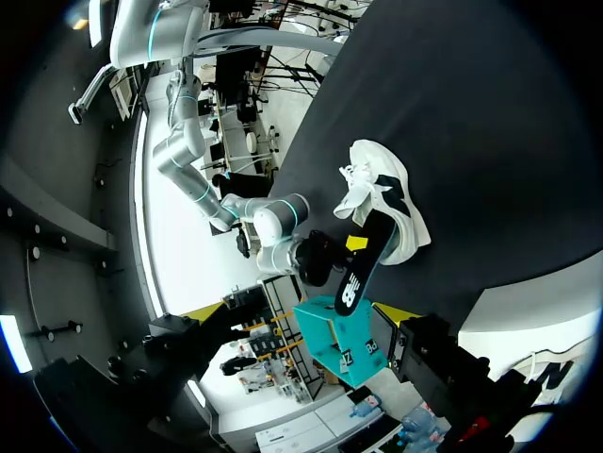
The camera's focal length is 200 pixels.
Now find how far pixel 171,240 is from pixel 206,227.
A) 0.35 metres
B) 0.71 metres
Answer:
B
Quick one: depth of pixel 144,217?
A) 1.34 metres
B) 0.63 metres
C) 2.85 metres
D) 6.07 metres
Answer:
C
What is the depth value of pixel 171,240?
A) 1.16 metres
B) 1.86 metres
C) 2.96 metres
D) 0.73 metres
Answer:
C
Tell me whether pixel 414,300 is closer to the camera than pixel 283,280.
A) Yes
B) No
Answer:
A
I need the actual distance from pixel 144,217 to pixel 414,300, not the on-screen one.
A) 4.00 metres
B) 6.20 metres
Answer:
A
How far off is pixel 159,254 from whoever took this picture?
A) 2.83 metres
B) 4.81 metres
Answer:
A
Camera-to-pixel 184,205 range?
A) 1.59 metres
B) 3.18 metres
C) 12.70 metres
D) 6.36 metres
Answer:
B
Depth reading at pixel 206,227?
A) 6.21 metres
B) 3.24 metres
Answer:
B
